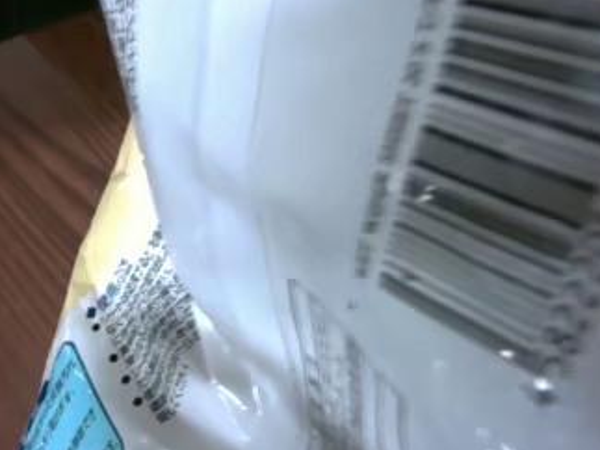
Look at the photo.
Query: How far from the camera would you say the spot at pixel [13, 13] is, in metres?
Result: About 0.116 metres
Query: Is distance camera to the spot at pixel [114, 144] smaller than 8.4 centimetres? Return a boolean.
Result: False
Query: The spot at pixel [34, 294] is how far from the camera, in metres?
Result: About 0.201 metres
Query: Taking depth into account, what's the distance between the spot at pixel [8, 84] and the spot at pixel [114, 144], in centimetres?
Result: About 5.9 centimetres
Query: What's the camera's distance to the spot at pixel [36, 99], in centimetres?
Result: About 17.7 centimetres
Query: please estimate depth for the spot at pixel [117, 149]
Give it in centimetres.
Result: About 15.7 centimetres
